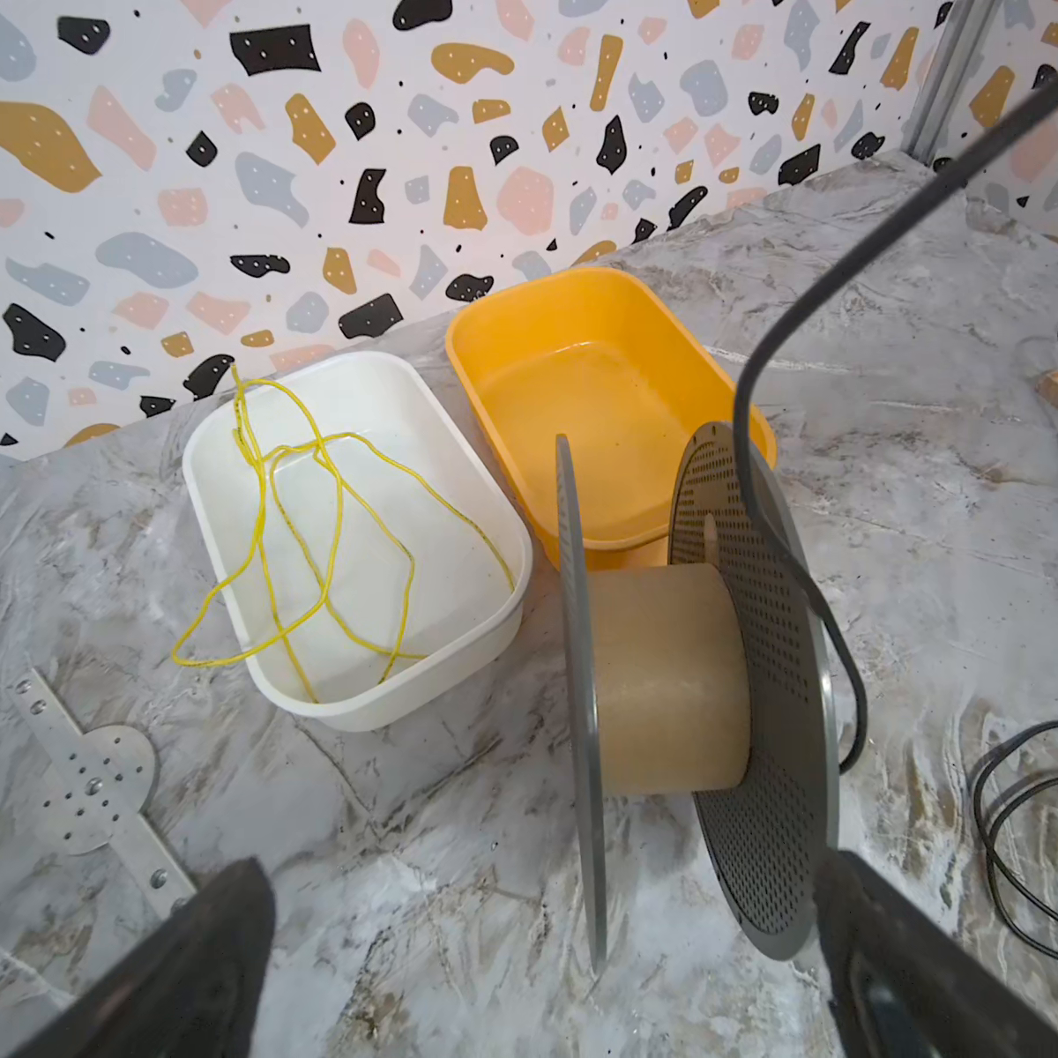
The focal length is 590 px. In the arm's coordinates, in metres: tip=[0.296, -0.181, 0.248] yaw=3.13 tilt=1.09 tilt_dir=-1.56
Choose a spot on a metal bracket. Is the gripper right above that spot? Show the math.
Metal bracket: pixel (93, 787)
Where the gripper would land: (559, 980)
Gap right in the image ≈ -0.266 m
Gap up in the image ≈ 0.090 m
Image right, in the arm's axes = (cos(yaw), sin(yaw)) = (cos(3.13), sin(3.13)) = (-1.000, 0.012)
Image up, in the arm's axes = (-sin(yaw), cos(yaw)) = (-0.012, -1.000)
Move = gap right × image right + gap up × image up = -0.266 × (-1.000, 0.012) + 0.090 × (-0.012, -1.000) = (0.265, -0.093) m
Target = tip + move = (0.296, -0.181) + (0.265, -0.093) = (0.561, -0.274) m
Distance to move = √(0.265² + (-0.093)²) = 0.281 m
Lined up (within 0.02 m)? 0.281 ≥ 0.02, so no
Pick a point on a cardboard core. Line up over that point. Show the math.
Cardboard core: pixel (664, 622)
Where the gripper would land: (559, 980)
Gap right in the image ≈ 0.044 m
Gap up in the image ≈ 0.097 m
Image right, in the arm's axes = (cos(yaw), sin(yaw)) = (cos(3.13), sin(3.13)) = (-1.000, 0.012)
Image up, in the arm's axes = (-sin(yaw), cos(yaw)) = (-0.012, -1.000)
Move = gap right × image right + gap up × image up = 0.044 × (-1.000, 0.012) + 0.097 × (-0.012, -1.000) = (-0.045, -0.096) m
Target = tip + move = (0.296, -0.181) + (-0.045, -0.096) = (0.251, -0.277) m
Distance to move = √((-0.045)² + (-0.096)²) = 0.106 m
Lined up before moving (within 0.02 m)? 0.106 ≥ 0.02, so no
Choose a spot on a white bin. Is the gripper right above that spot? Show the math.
White bin: pixel (364, 391)
Where the gripper would land: (559, 980)
Gap right in the image ≈ -0.136 m
Gap up in the image ≈ 0.340 m
Image right, in the arm's axes = (cos(yaw), sin(yaw)) = (cos(3.13), sin(3.13)) = (-1.000, 0.012)
Image up, in the arm's axes = (-sin(yaw), cos(yaw)) = (-0.012, -1.000)
Move = gap right × image right + gap up × image up = -0.136 × (-1.000, 0.012) + 0.340 × (-0.012, -1.000) = (0.132, -0.342) m
Target = tip + move = (0.296, -0.181) + (0.132, -0.342) = (0.428, -0.523) m
Distance to move = √(0.132² + (-0.342)²) = 0.367 m
Lined up (within 0.02 m)? 0.367 ≥ 0.02, so no
